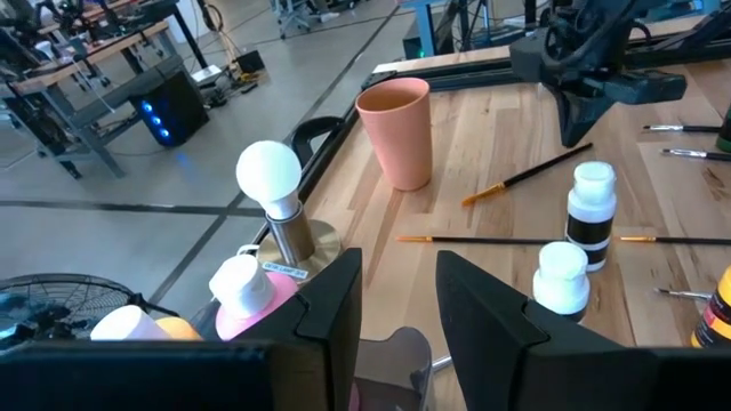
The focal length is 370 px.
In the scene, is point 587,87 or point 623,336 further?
point 587,87

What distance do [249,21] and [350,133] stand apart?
6.012 metres

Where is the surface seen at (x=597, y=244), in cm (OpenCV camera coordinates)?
(18.8, 3.0, 30.0)

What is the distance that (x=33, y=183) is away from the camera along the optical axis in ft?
11.196

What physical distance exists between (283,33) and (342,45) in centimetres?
141.0

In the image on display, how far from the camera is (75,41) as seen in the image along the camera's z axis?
2.728 meters

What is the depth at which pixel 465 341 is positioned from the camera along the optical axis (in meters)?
0.082

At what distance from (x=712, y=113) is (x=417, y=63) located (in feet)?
1.690

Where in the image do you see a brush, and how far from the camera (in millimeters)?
(524, 175), 439 millimeters

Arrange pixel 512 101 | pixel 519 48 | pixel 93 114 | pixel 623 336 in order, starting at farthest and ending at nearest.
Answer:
pixel 93 114 → pixel 512 101 → pixel 519 48 → pixel 623 336

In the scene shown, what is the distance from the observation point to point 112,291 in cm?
123.5

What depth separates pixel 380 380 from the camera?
11.70 inches

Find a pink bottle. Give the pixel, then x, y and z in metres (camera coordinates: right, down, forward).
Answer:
(243, 293), at (-0.064, 0.044, 0.192)

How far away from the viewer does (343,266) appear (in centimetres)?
9.2

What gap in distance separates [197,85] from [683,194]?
4.117 metres

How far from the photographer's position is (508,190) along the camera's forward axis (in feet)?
1.425

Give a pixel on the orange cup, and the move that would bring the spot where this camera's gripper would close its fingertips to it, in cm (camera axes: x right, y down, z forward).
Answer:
[398, 130], offset (2.3, -10.6, 30.1)

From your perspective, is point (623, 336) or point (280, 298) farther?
point (623, 336)

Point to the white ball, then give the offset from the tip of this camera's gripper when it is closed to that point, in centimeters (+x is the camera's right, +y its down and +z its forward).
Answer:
[271,172], offset (-9.6, -5.1, 22.0)

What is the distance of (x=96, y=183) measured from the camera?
3038 millimetres

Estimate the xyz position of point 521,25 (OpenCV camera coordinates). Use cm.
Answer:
(108.2, -129.0, 258.4)
